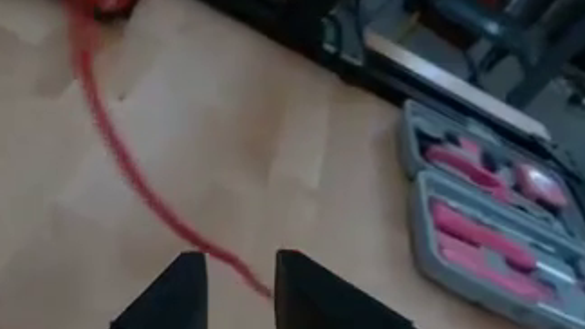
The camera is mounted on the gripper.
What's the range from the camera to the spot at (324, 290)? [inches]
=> About 3.4 inches.
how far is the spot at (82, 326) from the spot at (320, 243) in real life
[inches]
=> They're about 8.0 inches apart.
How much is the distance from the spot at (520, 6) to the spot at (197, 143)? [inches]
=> It comes to 118.4 inches.
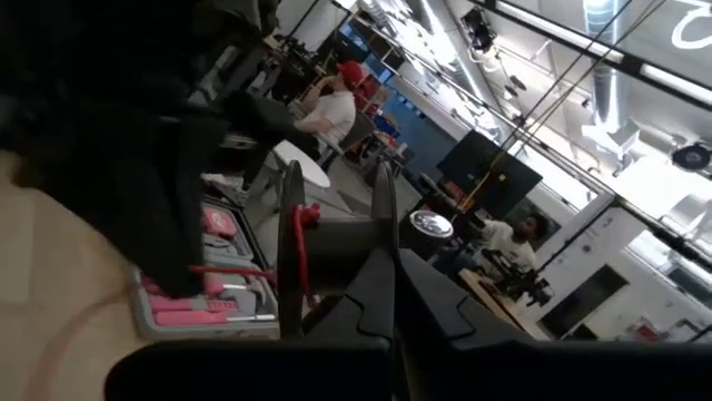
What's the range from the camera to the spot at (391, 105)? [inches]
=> About 197.4 inches.
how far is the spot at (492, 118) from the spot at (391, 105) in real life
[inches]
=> They're about 54.0 inches apart.
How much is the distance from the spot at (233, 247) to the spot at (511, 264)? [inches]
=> It comes to 99.0 inches.
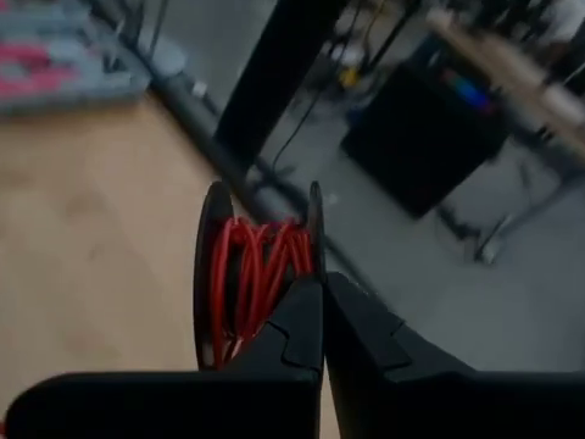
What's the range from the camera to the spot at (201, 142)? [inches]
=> About 18.2 inches.
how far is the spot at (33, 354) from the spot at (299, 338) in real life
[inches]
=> They're about 10.6 inches apart.
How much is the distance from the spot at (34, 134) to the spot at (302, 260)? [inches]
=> It comes to 14.2 inches.
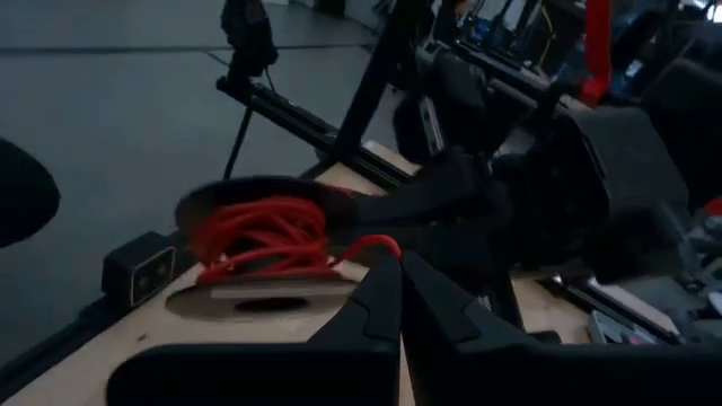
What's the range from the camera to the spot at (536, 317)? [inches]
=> About 21.5 inches.
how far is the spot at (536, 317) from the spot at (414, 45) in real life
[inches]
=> They're about 17.7 inches apart.
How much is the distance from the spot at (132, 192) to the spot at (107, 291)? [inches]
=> It comes to 52.9 inches.
